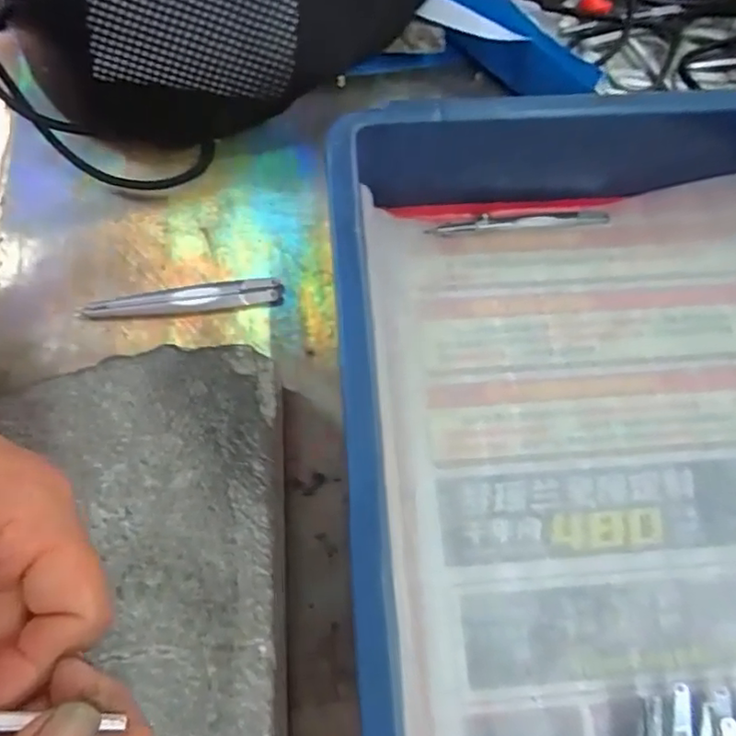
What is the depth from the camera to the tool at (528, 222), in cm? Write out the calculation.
Opposite edges: (429, 228), (609, 214)
Actual span parallel to the image plane ≈ 10.4 cm
Span in the image = sqrt((609 - 429)^2 + (228 - 214)^2) = 181 px
Focal length ≈ 590 px
Distance from the camera = focal length * actual span / span in the image = 590 * 10.4 / 181 = 33.9 cm
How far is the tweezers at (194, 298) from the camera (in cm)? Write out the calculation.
Opposite edges: (80, 311), (284, 290)
Actual span parallel to the image plane ≈ 11.3 cm
Span in the image = sqrt((284 - 80)^2 + (311 - 290)^2) = 205 px
Distance from the camera = focal length * actual span / span in the image = 590 * 11.3 / 205 = 32.5 cm
